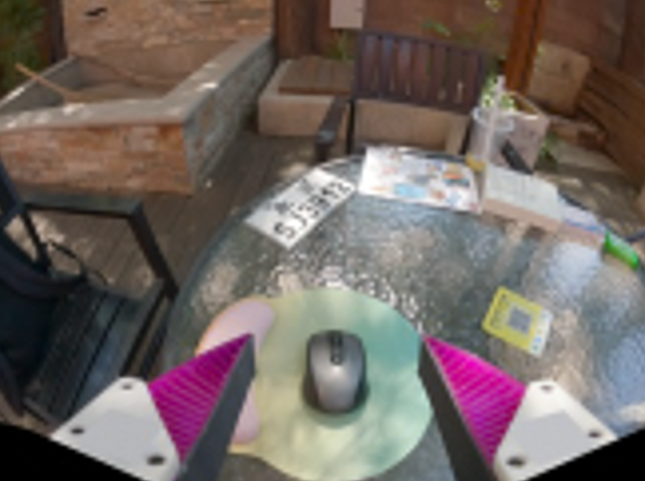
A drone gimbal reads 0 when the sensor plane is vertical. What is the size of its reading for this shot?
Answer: 44 degrees
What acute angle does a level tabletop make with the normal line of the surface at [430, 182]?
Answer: 89 degrees
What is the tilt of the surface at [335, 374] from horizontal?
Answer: 4 degrees
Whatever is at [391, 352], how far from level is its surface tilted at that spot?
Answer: 0 degrees
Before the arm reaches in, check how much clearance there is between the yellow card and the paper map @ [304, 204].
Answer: 26.6 centimetres
